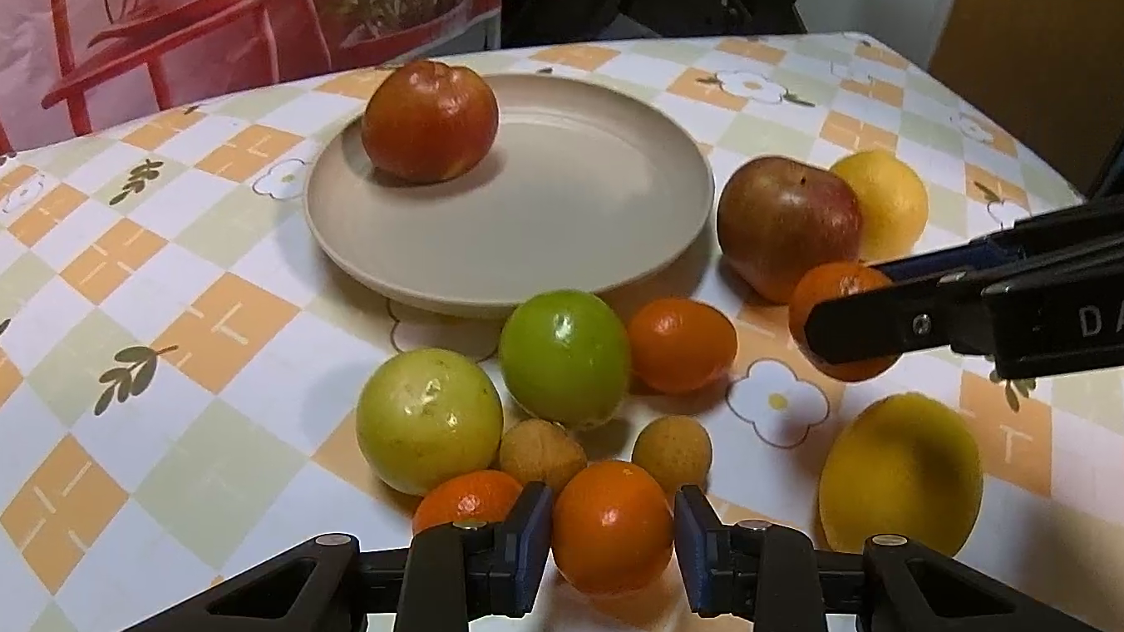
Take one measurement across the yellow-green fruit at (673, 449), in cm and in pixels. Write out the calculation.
Actual size ≈ 2.7 cm
Edges: (646, 425), (705, 478)
Size in the image = √((705 - 646)² + (478 - 425)²) = 79 px
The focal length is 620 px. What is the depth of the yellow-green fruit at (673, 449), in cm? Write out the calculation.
Distance = focal length × actual size / size in the image = 620 × 2.7 / 79 = 21.2 cm
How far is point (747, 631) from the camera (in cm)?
18.6
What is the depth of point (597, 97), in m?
0.35
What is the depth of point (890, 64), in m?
0.53
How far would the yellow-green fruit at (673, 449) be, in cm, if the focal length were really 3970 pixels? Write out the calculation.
Distance = focal length × actual size / size in the image = 3970 × 2.7 / 79 = 135.7 cm
